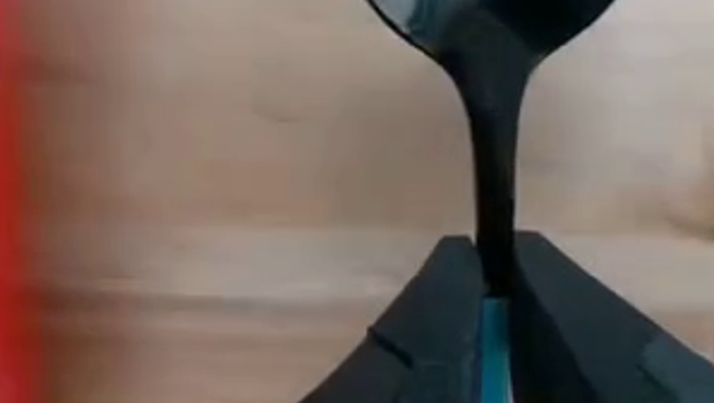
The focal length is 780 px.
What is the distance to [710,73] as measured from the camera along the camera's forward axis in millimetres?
121

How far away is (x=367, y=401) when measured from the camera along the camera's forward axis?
0.063m

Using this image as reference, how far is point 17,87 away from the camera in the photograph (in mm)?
130

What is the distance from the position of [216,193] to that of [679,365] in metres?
0.084

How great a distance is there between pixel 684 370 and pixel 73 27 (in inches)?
4.09

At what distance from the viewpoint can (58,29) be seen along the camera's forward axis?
12.7 cm

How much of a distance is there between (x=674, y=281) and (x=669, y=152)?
0.075ft

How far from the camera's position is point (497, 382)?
96 mm

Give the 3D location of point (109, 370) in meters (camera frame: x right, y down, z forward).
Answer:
(-0.043, 0.029, 0.143)

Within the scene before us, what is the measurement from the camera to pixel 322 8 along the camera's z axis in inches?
4.81

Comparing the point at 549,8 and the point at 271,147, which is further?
the point at 271,147

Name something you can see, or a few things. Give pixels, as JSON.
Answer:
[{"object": "blue handle", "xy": [492, 332]}]

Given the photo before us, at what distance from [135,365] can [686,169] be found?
0.331 feet

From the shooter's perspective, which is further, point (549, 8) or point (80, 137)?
point (80, 137)

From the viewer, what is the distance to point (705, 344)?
134 millimetres

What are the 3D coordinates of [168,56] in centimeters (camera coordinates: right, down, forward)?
(-3.0, -2.4, 12.6)

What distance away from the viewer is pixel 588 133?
0.125m
